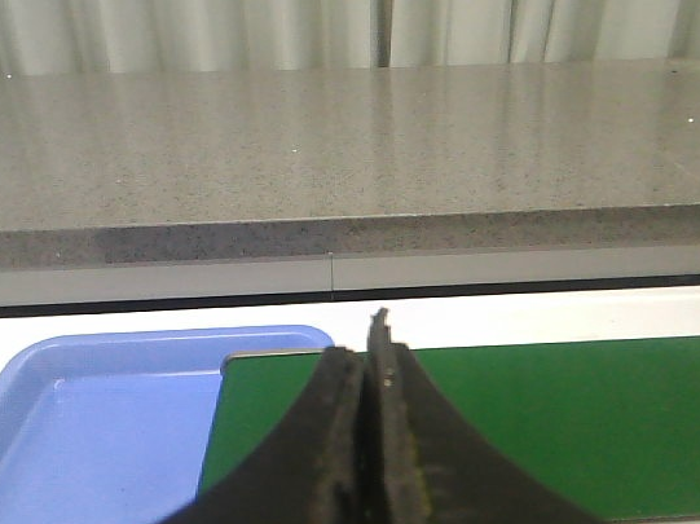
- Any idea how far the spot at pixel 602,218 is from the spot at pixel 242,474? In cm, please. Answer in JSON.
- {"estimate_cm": 58.2}
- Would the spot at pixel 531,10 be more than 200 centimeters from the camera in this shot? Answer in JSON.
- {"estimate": false}
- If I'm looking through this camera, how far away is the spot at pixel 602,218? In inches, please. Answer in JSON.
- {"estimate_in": 23.5}
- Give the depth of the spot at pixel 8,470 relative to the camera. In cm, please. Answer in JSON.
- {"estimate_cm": 46.1}
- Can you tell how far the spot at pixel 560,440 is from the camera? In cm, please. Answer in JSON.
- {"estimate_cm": 37.7}
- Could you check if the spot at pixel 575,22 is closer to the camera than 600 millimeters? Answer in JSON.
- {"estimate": false}
